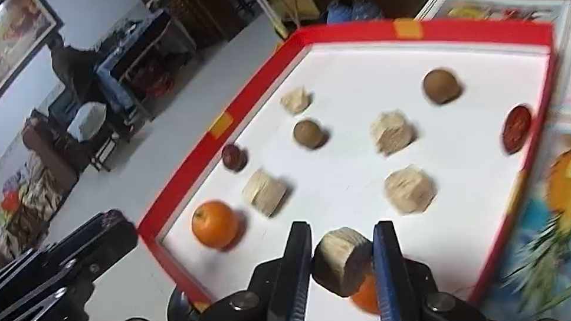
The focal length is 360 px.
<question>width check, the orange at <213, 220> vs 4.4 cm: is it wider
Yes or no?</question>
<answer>no</answer>
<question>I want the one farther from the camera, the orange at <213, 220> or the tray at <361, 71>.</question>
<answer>the tray</answer>
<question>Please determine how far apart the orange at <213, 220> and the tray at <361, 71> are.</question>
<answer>17.5 cm</answer>
